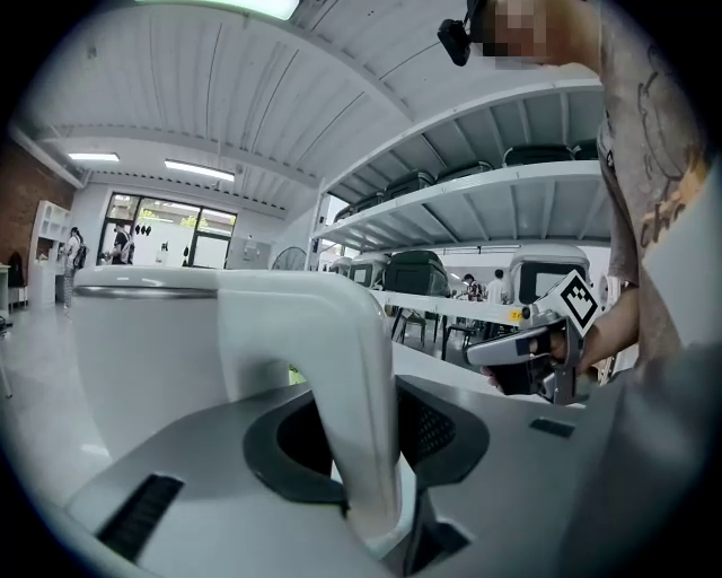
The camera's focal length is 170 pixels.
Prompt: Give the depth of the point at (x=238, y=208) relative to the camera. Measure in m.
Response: Approximately 3.246 m.

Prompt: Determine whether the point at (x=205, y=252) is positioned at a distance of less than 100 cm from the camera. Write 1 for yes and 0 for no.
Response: 0

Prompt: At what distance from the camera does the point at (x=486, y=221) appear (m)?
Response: Approximately 0.699 m.

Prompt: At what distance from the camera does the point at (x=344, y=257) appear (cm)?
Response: Approximately 130.2 cm.

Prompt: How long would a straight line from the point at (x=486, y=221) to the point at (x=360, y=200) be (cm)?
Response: Approximately 79.1 cm.

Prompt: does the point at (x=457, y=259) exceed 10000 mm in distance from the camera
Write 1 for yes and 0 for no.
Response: 0

